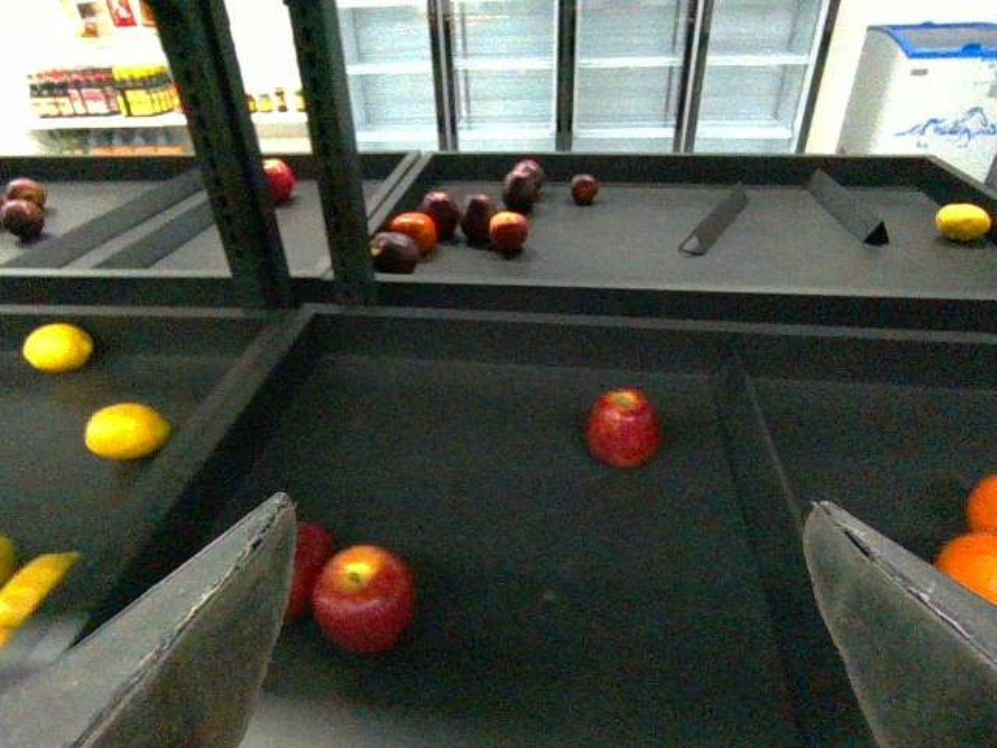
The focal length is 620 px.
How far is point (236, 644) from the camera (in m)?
0.08
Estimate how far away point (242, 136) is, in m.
0.82
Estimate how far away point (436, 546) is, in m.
0.63
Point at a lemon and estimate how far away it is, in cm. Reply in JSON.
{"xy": [126, 429], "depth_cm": 72.9}
